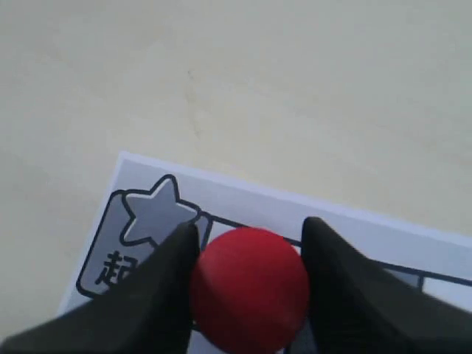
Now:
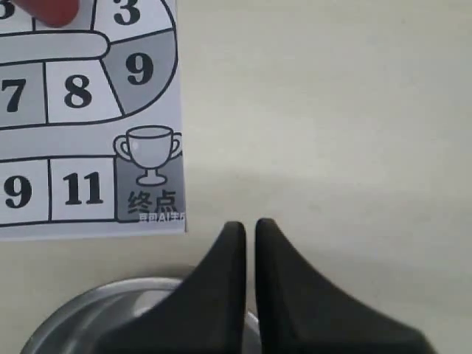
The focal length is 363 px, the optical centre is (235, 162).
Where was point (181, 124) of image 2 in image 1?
out of view
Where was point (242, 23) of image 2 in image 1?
out of view
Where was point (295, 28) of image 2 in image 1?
out of view
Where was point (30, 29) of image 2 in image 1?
out of view
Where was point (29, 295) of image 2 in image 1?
out of view
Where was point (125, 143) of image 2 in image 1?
out of view
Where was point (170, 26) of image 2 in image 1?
out of view
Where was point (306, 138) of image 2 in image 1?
out of view
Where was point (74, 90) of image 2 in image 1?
out of view
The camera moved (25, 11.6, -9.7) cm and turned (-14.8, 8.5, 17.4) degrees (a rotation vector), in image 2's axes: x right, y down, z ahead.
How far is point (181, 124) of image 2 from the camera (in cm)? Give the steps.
Match in image 1: out of view, so can't triangulate
Depth by eye ~ 25.8 cm
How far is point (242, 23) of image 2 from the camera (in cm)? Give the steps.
Match in image 1: out of view, so can't triangulate
Depth by eye ~ 25.7 cm
